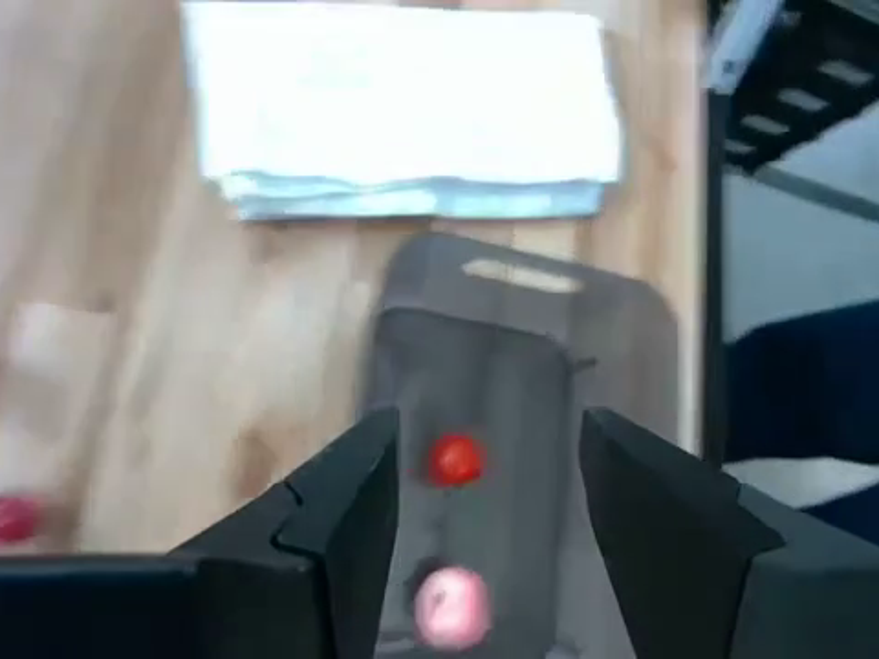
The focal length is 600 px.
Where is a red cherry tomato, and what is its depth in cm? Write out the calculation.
Pixel: (456, 454)
Edges: (455, 434), (455, 486)
Span in pixels = 486 - 434 = 52 px
Real span ≈ 2.4 cm
Depth = focal length · real span / span in pixels = 600 · 2.4 / 52 = 27.7 cm
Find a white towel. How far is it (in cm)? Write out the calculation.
Pixel: (383, 110)
Edges: (196, 110), (616, 110)
Span in pixels = 616 - 196 = 420 px
Real span ≈ 24.8 cm
Depth = focal length · real span / span in pixels = 600 · 24.8 / 420 = 35.4 cm
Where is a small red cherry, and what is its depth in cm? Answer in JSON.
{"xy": [10, 513], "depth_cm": 23.0}
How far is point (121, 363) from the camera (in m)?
0.27
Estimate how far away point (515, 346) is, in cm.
33.5
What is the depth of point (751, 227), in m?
1.76
